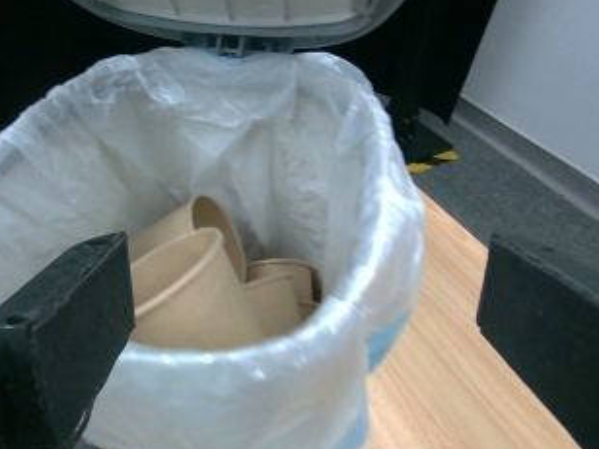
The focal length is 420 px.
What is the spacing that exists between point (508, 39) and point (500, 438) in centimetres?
146.1

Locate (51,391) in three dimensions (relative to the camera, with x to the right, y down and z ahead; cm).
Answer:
(-3.7, 2.5, 6.0)

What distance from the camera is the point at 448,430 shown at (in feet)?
1.133

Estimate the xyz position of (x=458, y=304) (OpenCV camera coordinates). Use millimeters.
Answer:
(156, 79, 430)

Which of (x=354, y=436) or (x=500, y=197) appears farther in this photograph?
(x=500, y=197)

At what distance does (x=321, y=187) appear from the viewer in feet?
0.905

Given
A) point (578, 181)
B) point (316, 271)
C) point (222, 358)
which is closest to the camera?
point (222, 358)

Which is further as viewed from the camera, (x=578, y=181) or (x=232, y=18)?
(x=578, y=181)

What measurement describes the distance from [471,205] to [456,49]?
493mm

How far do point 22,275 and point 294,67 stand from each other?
18.6 cm

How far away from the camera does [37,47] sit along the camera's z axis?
0.917m

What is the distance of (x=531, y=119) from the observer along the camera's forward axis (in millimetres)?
1501

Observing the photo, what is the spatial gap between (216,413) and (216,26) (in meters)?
0.211

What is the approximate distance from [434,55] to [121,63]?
4.399 feet

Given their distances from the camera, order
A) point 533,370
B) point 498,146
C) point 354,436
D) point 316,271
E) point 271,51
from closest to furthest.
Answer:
point 533,370 < point 354,436 < point 271,51 < point 316,271 < point 498,146

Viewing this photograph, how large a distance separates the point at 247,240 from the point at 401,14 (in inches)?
50.20

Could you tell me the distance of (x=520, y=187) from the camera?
58.14 inches

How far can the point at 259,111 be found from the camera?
261 mm

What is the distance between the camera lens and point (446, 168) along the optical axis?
5.057ft

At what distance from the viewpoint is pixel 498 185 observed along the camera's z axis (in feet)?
4.856

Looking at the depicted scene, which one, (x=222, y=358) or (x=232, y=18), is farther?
(x=232, y=18)

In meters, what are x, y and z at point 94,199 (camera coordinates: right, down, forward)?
(-0.132, -0.016, 0.262)

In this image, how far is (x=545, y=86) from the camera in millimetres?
1412
